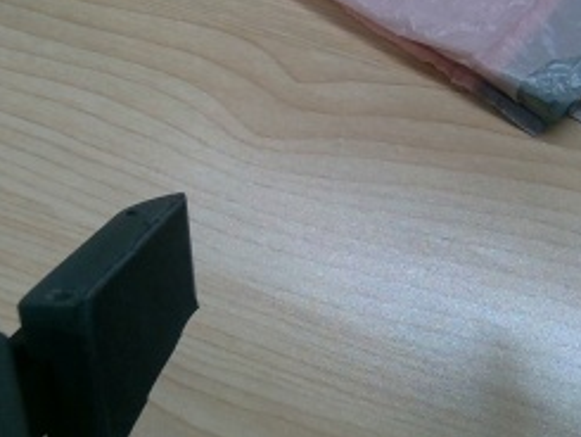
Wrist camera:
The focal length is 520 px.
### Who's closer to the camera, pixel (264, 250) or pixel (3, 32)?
pixel (264, 250)

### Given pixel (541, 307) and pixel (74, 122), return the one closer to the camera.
pixel (541, 307)

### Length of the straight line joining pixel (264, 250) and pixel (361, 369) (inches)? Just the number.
1.7

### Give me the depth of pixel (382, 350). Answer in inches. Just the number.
5.5

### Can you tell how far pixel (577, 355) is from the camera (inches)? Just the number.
5.1

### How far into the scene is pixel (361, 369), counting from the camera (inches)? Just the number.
5.4

